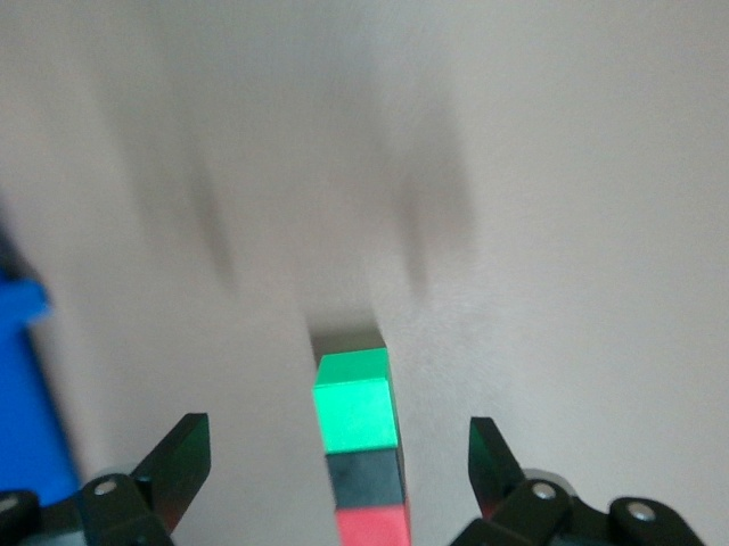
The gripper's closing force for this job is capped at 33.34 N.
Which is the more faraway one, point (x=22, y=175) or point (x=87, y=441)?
Point (x=87, y=441), by depth.
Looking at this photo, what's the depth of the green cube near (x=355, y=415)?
Maybe 16.8 centimetres.
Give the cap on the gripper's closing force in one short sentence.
The closing force is capped at 33.34 N.
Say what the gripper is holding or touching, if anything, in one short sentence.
The gripper's jaws are open and don't appear to be holding anything.
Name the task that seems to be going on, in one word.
Stacking
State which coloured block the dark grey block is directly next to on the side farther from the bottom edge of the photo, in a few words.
The green block
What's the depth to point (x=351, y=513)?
About 17.6 centimetres from the camera.
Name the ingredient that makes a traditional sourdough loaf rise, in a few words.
A sourdough starter
